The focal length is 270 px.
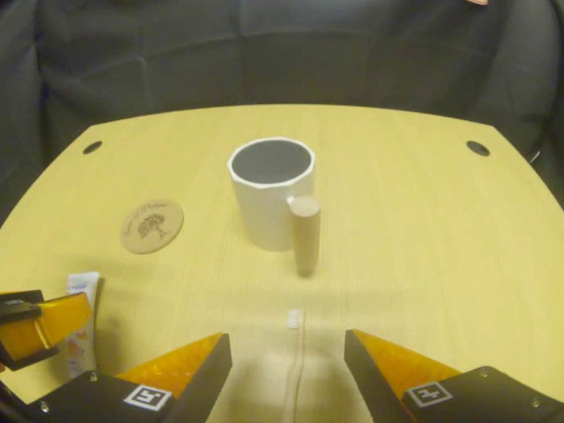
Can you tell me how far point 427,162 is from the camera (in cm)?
38.3

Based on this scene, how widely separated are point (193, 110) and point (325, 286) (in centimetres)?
56.2

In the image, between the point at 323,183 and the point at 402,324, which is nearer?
the point at 402,324

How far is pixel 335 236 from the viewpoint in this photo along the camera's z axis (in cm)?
28.1

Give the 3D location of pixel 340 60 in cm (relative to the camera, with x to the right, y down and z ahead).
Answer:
(12.8, -39.1, 48.5)

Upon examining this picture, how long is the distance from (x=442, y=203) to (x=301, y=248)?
0.23m

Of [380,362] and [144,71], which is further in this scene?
[144,71]

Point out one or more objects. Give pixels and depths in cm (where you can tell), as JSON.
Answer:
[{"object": "toothpaste", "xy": [82, 351]}, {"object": "coaster", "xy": [152, 226], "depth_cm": 29.8}, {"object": "cup", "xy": [271, 194], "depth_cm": 21.1}, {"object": "toothbrush", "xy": [290, 387], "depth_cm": 16.6}]

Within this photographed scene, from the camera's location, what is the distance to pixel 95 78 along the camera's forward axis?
0.53 metres

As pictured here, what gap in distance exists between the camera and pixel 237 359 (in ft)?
0.61

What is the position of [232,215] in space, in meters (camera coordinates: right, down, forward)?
(-0.060, 0.005, 0.311)

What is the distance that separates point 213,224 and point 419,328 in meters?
0.26

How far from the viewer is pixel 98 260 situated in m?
0.26

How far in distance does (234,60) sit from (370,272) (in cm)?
59.6

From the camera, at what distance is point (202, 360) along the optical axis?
10.5 centimetres

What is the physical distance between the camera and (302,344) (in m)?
0.20

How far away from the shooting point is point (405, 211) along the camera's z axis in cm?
30.3

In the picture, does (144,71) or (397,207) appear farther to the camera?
(144,71)
